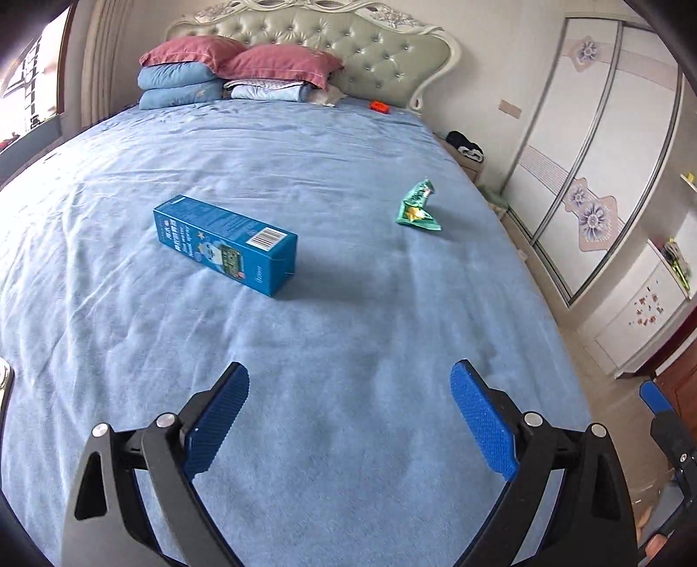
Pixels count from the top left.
Prompt: Under 200 cm from the camera, pixel 570,228?
Response: yes

Prompt: In this picture, how far from the camera is pixel 504,124 (cm)? Round it.
Response: 149

Prompt: How far does pixel 183,361 lie from the point of view of this shot (cm)? Round it.
Response: 18

Prompt: Checking: how far is pixel 366,204 from pixel 187,166 (cm)? Round it.
Response: 36

Prompt: Please report the distance between the lens and pixel 210,174. Use cm. Round it.
Response: 40

Prompt: need distance pixel 210,174 to pixel 428,428
Use cm. Round it.
Response: 49

